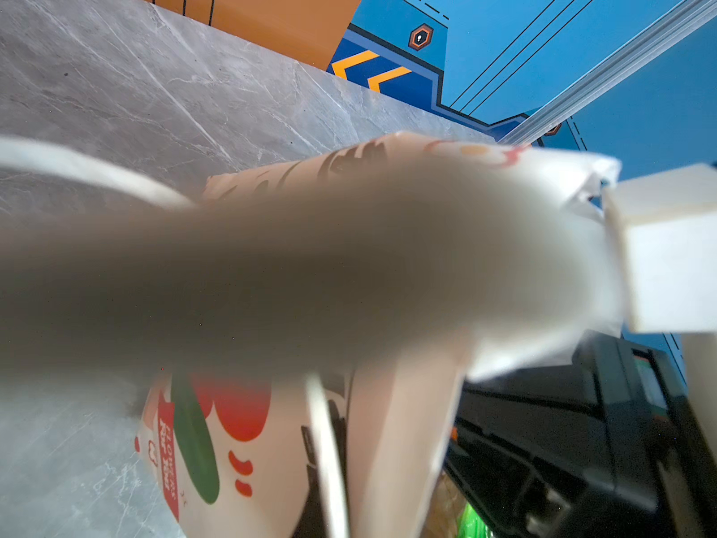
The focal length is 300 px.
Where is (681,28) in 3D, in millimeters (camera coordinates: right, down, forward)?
(618, -431, 593)

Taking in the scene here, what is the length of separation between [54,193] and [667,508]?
44.0cm

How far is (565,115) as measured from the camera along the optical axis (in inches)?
30.44

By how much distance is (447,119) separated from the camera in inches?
28.82

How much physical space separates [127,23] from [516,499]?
560mm

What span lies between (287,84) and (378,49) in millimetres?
194

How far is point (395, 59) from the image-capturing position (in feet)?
1.89

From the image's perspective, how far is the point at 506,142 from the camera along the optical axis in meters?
0.88

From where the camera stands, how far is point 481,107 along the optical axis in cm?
74.8

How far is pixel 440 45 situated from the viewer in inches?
22.51

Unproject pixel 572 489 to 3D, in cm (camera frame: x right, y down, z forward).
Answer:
(6.4, 6.1, 9.3)

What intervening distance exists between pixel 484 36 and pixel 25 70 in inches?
26.80

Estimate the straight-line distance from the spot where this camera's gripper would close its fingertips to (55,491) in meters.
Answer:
0.28

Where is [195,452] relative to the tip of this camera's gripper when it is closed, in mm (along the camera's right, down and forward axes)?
(-72, 31, 44)

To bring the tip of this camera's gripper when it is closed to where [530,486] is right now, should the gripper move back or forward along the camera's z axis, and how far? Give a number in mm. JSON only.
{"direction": "back", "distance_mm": 26}

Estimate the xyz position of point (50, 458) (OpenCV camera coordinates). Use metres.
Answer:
(-0.238, 0.137, 0.225)

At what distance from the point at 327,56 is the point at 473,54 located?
11.65 inches

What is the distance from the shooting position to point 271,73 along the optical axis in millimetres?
472

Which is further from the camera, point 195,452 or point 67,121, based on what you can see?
point 67,121

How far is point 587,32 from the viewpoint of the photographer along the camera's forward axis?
61.3cm

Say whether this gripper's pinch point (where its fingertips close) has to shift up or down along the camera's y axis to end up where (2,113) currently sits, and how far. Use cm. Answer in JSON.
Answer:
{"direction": "up", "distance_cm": 18.8}

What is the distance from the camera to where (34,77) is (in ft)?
0.96

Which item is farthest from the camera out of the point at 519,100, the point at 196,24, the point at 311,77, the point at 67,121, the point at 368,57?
the point at 519,100

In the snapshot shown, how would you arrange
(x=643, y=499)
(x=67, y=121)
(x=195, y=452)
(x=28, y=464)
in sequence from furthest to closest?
1. (x=67, y=121)
2. (x=28, y=464)
3. (x=195, y=452)
4. (x=643, y=499)

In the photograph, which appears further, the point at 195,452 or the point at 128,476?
the point at 128,476

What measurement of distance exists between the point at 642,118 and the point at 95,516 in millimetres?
1043

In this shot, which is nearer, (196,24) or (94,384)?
(94,384)
